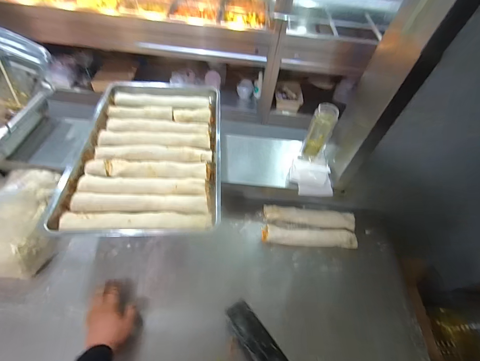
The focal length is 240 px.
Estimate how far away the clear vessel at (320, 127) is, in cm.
71.6
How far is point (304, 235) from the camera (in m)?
0.70
